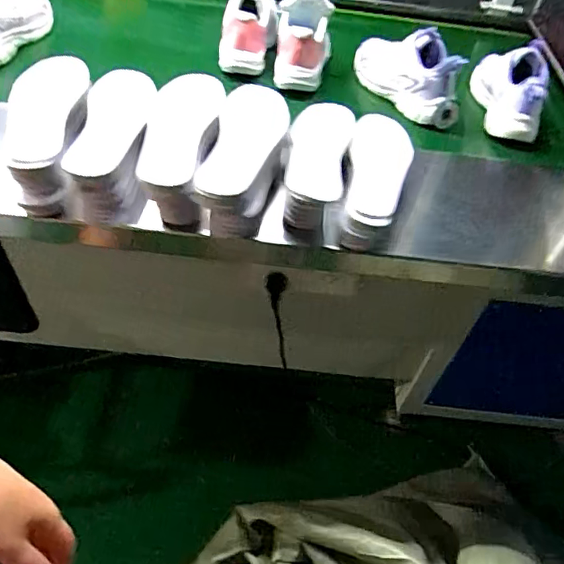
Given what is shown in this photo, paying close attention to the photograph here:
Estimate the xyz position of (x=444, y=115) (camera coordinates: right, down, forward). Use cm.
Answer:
(26.0, -26.6, 82.1)

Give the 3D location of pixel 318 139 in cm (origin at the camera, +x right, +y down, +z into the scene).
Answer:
(4.8, -18.8, 67.5)

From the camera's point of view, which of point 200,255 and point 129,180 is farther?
point 200,255

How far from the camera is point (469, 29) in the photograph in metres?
1.061

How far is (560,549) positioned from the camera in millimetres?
1062

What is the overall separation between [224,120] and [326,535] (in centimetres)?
61.3

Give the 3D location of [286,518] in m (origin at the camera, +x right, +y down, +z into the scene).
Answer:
(0.008, 0.372, 0.766)

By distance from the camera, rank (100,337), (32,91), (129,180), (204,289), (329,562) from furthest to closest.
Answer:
1. (100,337)
2. (204,289)
3. (329,562)
4. (32,91)
5. (129,180)

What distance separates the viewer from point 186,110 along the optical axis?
2.173 feet

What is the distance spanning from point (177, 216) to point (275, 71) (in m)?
0.412

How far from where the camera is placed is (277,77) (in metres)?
0.869

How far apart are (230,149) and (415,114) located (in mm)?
362

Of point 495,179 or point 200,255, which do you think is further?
point 495,179

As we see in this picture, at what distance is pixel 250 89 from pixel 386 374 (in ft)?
2.164

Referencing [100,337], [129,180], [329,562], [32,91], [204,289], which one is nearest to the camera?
[129,180]

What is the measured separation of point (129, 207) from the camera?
582 mm

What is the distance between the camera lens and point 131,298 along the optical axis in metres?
0.920

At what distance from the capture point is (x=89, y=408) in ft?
4.120

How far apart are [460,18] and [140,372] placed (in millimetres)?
1116

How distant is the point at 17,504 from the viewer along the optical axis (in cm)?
34.5

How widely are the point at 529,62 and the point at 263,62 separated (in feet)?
1.401

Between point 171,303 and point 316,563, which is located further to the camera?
point 171,303

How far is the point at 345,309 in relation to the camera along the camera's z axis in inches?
34.36
